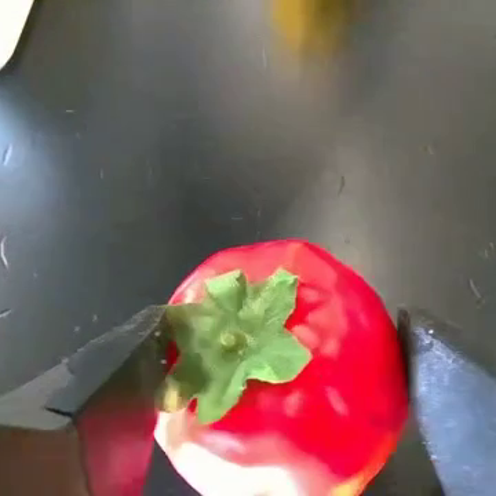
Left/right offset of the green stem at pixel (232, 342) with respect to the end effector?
13 mm left
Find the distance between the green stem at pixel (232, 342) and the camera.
87 mm
